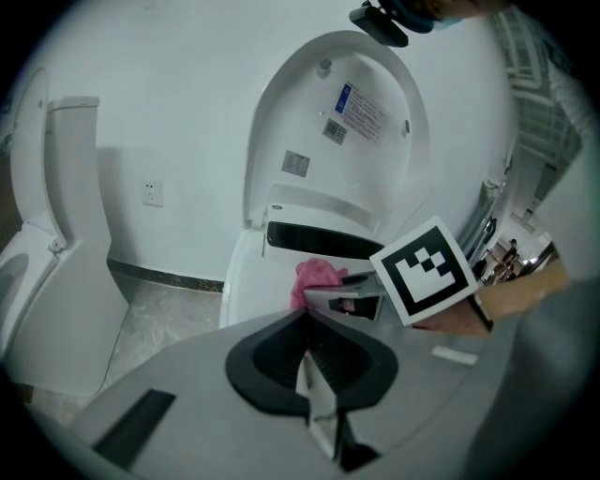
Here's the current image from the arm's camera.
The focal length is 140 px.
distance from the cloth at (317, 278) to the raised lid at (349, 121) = 32.7 centimetres
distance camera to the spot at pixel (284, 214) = 26.8 centimetres
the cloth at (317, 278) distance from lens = 19.2 centimetres
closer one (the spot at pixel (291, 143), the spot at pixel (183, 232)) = the spot at pixel (291, 143)
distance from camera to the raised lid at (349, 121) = 24.7 centimetres
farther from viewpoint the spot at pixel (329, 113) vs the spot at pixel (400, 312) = the spot at pixel (329, 113)
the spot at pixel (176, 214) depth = 36.1 centimetres
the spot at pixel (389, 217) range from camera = 37.6 centimetres
